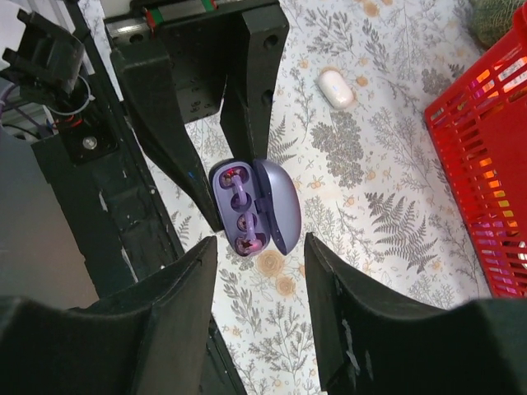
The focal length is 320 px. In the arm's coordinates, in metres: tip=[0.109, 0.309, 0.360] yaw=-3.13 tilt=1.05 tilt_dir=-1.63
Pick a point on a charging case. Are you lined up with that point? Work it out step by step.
Charging case: at (269, 211)
Spot straight below the gripper: (250, 246)
Offset right in the picture ≈ 0.009 m
Offset up in the picture ≈ 0.020 m
Picture right, in the arm's axes = (cos(yaw), sin(yaw)) = (cos(-3.13), sin(-3.13)) = (-1.000, -0.012)
Picture up, in the arm's axes = (-sin(yaw), cos(yaw)) = (0.012, -1.000)
Move = offset right × picture right + offset up × picture up = 0.009 × (-1.000, -0.012) + 0.020 × (0.012, -1.000) = (-0.009, -0.020) m
Goal = tip + move = (0.109, 0.309) + (-0.009, -0.020) = (0.100, 0.289) m
Distance to move = √((-0.009)² + (-0.020)²) = 0.022 m
Lined up (within 0.02 m)? 0.022 ≥ 0.02, so no
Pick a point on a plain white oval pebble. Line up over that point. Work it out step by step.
Plain white oval pebble: at (333, 86)
Spot straight below the gripper: (250, 246)
Offset right in the picture ≈ 0.155 m
Offset up in the picture ≈ 0.267 m
Picture right, in the arm's axes = (cos(yaw), sin(yaw)) = (cos(-3.13), sin(-3.13)) = (-1.000, -0.012)
Picture up, in the arm's axes = (-sin(yaw), cos(yaw)) = (0.012, -1.000)
Move = offset right × picture right + offset up × picture up = 0.155 × (-1.000, -0.012) + 0.267 × (0.012, -1.000) = (-0.152, -0.269) m
Goal = tip + move = (0.109, 0.309) + (-0.152, -0.269) = (-0.043, 0.040) m
Distance to move = √((-0.152)² + (-0.269)²) = 0.309 m
Lined up already (within 0.02 m)? 0.309 ≥ 0.02, so no
